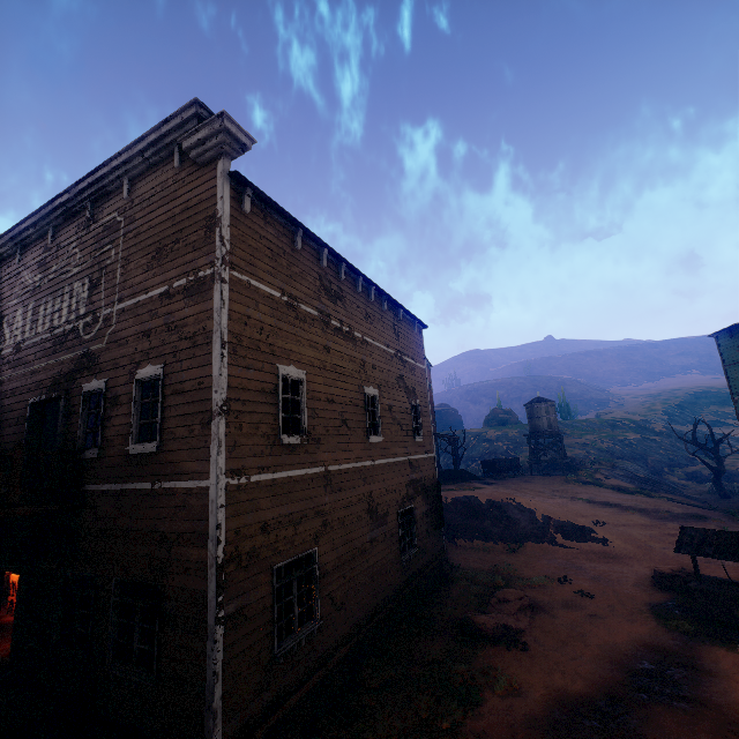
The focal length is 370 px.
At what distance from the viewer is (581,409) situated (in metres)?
70.7

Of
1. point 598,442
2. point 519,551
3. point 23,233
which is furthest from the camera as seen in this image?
point 598,442

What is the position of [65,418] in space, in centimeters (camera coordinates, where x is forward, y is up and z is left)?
(883, -117, 727)

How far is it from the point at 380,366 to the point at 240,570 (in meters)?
7.92

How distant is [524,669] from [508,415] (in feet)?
166

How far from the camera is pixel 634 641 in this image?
32.0 ft

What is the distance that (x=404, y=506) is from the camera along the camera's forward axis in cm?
1290

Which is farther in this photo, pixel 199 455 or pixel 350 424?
pixel 350 424

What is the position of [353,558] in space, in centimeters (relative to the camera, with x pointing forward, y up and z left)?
(958, -489, 40)

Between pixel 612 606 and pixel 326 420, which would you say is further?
pixel 612 606

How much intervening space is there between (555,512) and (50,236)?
980 inches

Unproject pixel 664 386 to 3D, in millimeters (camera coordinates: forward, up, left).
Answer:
(77250, -3500, -61679)

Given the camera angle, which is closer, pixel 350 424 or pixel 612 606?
pixel 350 424

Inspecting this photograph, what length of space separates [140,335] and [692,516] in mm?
28340

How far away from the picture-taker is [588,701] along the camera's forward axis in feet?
25.2

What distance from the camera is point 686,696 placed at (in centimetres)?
761

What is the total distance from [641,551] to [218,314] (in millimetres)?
19850

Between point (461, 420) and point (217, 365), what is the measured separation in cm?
6320

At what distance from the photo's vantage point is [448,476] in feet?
101

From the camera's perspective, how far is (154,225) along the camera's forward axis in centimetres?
843

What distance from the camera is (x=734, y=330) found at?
22078 mm

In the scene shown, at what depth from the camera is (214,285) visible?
7.11 meters

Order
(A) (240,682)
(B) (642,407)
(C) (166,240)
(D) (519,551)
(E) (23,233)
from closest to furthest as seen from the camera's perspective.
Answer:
(A) (240,682) → (C) (166,240) → (E) (23,233) → (D) (519,551) → (B) (642,407)
